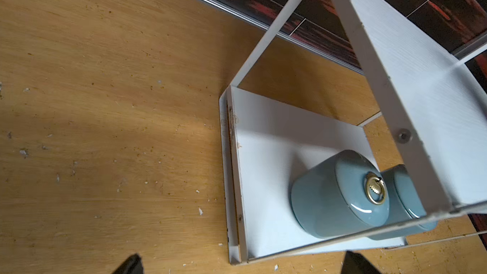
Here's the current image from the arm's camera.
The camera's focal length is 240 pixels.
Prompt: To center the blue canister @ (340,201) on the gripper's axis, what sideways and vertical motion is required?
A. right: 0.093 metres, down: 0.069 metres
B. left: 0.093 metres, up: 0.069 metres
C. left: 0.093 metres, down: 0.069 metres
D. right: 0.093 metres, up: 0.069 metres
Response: A

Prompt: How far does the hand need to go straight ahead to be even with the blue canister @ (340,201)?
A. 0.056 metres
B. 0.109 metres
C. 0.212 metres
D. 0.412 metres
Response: B

